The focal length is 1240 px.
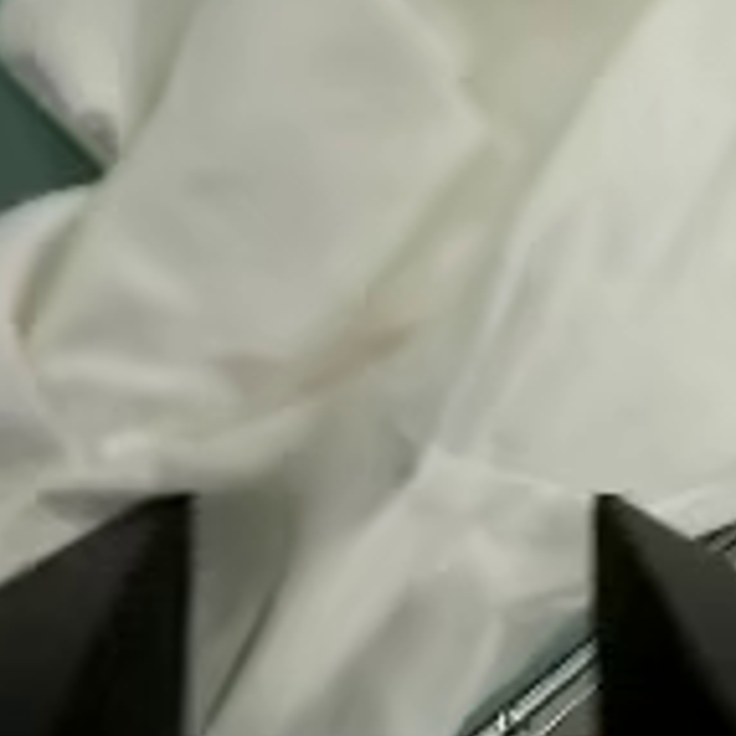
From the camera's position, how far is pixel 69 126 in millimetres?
206

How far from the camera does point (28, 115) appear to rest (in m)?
0.20

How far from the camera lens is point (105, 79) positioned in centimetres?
20.7

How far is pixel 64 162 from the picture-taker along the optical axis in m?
0.21

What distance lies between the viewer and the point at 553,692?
0.40 meters

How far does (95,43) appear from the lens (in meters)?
0.20

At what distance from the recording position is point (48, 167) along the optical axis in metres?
0.21

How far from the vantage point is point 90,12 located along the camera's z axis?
202mm
